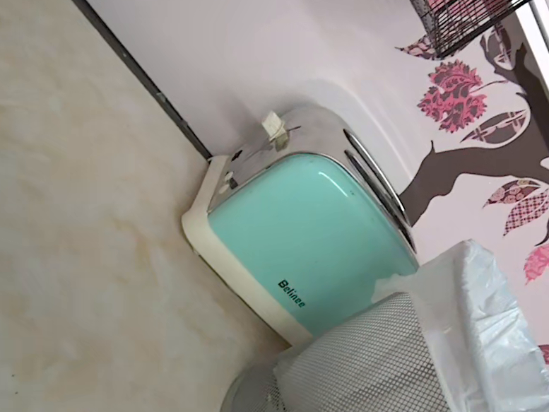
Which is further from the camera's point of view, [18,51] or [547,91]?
[547,91]

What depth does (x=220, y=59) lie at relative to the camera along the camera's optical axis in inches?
24.28

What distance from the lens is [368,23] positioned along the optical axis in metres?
0.563

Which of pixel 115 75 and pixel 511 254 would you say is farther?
pixel 511 254

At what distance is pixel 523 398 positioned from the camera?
469 mm

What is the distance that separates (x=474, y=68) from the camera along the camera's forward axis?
0.565 meters

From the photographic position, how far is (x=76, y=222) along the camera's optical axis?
442 mm

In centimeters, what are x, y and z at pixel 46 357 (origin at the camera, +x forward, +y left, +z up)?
(36.7, 17.1, -11.0)

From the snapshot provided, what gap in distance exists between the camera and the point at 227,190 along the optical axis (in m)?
0.532

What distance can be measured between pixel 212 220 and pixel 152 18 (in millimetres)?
251

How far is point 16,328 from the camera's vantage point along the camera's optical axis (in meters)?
0.361

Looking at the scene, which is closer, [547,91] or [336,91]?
[547,91]

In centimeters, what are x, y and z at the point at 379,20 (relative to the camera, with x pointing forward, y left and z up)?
(56.0, -12.4, 19.4)

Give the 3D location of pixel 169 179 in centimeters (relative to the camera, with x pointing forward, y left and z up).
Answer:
(56.0, 11.6, 2.4)

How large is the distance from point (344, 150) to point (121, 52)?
11.25 inches

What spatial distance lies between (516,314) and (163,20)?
0.517 metres

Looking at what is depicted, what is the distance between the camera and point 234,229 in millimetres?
512

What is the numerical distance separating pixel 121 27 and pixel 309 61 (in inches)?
9.09

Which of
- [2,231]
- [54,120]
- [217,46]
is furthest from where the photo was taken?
[217,46]

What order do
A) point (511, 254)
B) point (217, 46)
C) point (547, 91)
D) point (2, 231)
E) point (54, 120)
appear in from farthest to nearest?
point (511, 254) > point (217, 46) > point (547, 91) > point (54, 120) > point (2, 231)

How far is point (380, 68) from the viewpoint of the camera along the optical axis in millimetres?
589

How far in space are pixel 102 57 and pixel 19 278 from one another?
27.2 centimetres

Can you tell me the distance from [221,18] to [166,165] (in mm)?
174
